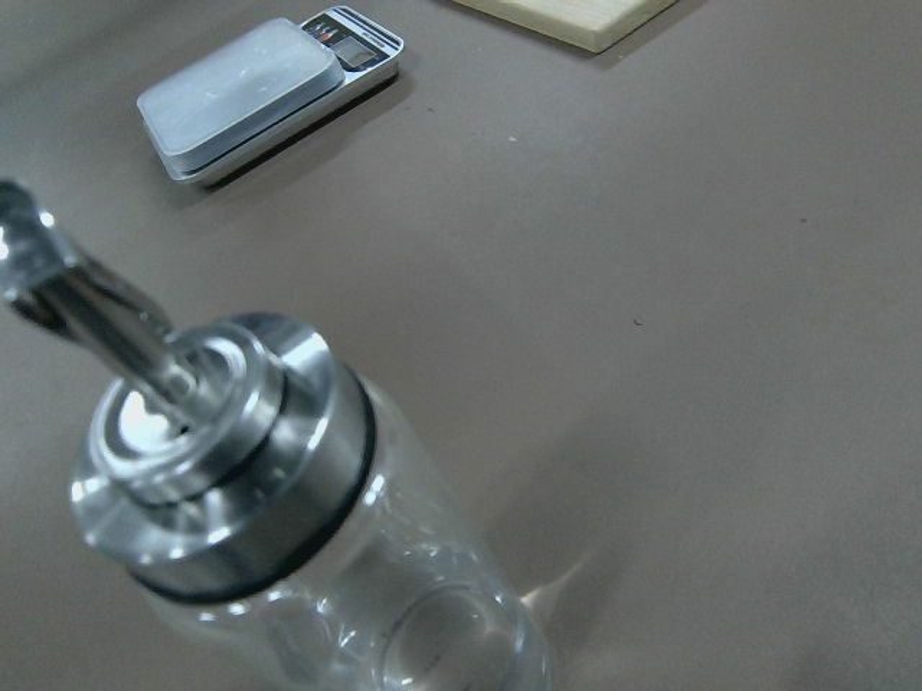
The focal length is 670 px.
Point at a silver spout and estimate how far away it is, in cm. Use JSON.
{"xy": [52, 284], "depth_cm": 8.8}
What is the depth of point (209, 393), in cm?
10.9
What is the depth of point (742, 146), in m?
0.359
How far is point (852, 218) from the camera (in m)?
0.308
